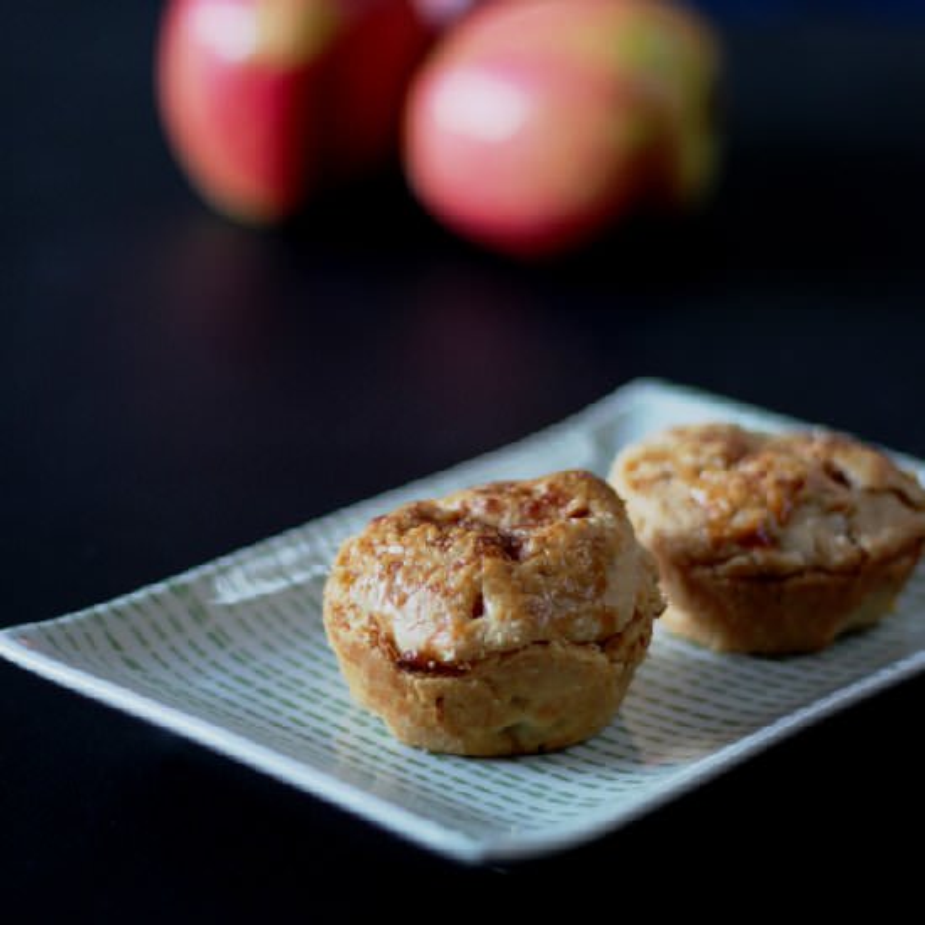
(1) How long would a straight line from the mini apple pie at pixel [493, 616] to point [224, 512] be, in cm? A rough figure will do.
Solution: 17cm.
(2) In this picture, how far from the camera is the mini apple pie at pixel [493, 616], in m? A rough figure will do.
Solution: 0.56m.
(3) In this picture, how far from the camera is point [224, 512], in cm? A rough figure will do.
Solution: 72cm.
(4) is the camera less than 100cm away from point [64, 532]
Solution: Yes.
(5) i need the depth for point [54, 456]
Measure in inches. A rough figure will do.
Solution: 29in.
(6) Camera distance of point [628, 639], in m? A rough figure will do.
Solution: 0.57m.
